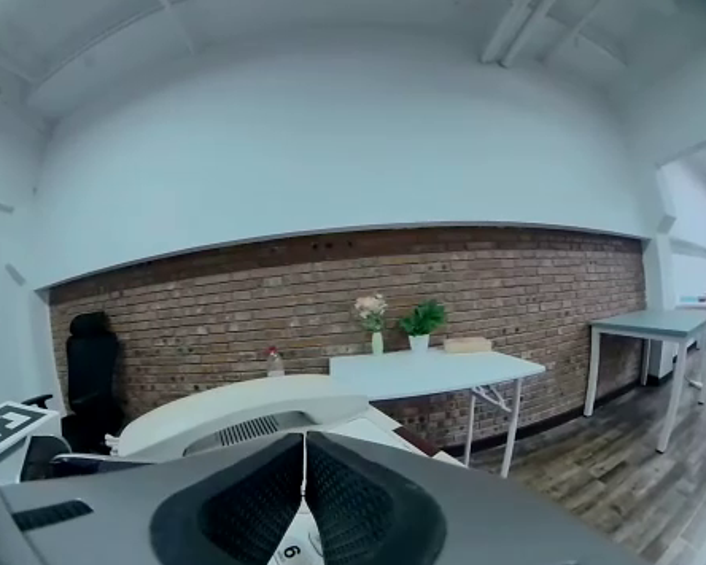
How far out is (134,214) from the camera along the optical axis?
1.09 m

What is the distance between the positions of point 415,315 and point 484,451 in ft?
3.72

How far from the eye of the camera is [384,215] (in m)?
1.27

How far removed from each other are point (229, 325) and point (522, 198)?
1973 millimetres

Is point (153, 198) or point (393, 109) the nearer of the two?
point (153, 198)

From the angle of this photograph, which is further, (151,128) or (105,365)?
(151,128)

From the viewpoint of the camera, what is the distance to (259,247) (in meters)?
1.31

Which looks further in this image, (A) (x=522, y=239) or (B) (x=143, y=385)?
(A) (x=522, y=239)

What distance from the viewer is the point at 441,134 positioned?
1370 millimetres

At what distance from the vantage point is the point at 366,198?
1270 millimetres

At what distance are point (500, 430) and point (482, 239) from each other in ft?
4.24

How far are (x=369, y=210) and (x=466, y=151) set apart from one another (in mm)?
761

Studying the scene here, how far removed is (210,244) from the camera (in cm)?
114.4

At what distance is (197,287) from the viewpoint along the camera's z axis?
4.070ft

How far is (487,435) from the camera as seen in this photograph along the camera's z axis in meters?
1.39

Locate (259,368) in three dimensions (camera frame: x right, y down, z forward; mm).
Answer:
(-524, 488, 1238)

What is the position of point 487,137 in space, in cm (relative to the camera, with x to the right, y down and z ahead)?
(89.4, -94.8, 142.1)

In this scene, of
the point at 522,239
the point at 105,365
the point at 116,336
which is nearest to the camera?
the point at 105,365

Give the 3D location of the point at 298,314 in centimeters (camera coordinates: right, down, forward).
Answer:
(-30.4, 17.5, 130.2)

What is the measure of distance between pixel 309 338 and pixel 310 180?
859 millimetres

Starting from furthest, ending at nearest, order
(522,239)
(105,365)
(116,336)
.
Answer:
(522,239)
(116,336)
(105,365)

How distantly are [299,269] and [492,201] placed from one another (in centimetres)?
121.4

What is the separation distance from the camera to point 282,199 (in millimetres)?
1211
